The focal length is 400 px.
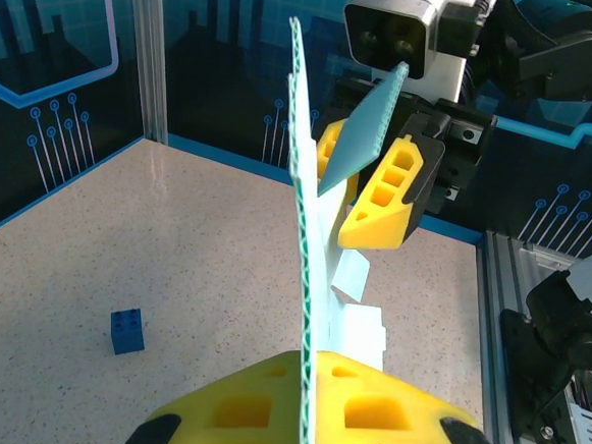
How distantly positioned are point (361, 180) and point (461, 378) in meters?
0.375

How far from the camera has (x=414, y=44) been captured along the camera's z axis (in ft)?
0.607

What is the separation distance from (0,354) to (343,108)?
456 millimetres

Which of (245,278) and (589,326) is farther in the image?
(245,278)

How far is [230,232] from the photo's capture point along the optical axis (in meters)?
0.651

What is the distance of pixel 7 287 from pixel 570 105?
33.01 inches

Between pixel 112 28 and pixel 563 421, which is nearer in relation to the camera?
pixel 563 421

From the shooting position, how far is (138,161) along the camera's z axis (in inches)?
30.48

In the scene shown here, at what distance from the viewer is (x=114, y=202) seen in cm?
66.6

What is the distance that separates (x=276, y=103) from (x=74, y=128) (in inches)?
14.27

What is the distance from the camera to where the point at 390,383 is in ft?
0.237

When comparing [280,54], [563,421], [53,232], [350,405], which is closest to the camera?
[350,405]

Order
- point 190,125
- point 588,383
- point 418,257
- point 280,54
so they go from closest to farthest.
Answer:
point 588,383 → point 418,257 → point 280,54 → point 190,125

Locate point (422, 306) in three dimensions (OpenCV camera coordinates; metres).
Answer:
(0.188, 0.125, 0.583)

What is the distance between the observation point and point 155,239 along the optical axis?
61.1 centimetres

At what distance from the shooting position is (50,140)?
2.135ft

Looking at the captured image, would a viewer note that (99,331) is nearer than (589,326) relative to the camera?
No

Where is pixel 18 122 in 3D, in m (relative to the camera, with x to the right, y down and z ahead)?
(-0.410, -0.147, 0.590)

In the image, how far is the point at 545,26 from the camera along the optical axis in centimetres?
24.9

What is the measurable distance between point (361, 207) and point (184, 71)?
720mm

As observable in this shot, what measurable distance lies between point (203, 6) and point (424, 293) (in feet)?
2.066

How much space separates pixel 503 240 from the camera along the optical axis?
2.445ft

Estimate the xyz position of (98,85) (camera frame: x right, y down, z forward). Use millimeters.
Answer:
(-351, -243, 709)
